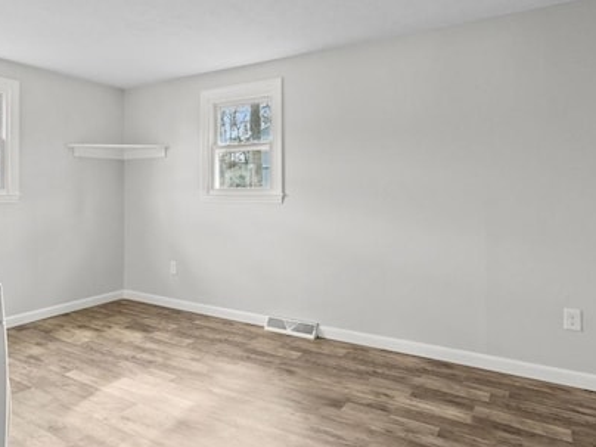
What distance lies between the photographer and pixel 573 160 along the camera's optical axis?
2.79 m

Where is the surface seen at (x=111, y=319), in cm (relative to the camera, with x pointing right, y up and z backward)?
(-178, -90, -409)

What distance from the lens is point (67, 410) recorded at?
2390 mm

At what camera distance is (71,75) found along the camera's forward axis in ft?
13.7

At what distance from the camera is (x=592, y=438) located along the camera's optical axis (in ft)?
7.37

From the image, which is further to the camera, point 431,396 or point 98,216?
point 98,216

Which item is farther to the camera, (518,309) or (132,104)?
(132,104)

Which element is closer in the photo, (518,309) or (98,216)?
(518,309)

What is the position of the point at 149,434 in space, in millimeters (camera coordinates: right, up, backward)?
(-742, -1046, -2178)

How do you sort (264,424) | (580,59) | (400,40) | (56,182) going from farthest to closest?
(56,182), (400,40), (580,59), (264,424)

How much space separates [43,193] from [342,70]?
2.99 metres

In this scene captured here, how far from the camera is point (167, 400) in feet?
8.35

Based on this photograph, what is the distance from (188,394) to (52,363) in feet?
3.71

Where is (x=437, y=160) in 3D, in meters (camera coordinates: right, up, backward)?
(1.00, 0.46, -3.21)

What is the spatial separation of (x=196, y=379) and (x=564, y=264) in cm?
244

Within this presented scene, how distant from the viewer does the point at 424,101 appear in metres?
3.23

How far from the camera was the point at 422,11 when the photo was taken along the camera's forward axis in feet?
9.38

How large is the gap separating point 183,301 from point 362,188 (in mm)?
2230

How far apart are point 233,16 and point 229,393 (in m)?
2.43

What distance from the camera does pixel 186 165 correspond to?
174 inches

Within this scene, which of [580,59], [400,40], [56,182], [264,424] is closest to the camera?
[264,424]

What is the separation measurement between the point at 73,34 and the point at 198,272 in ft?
7.75

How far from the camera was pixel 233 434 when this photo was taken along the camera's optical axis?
2.21 metres
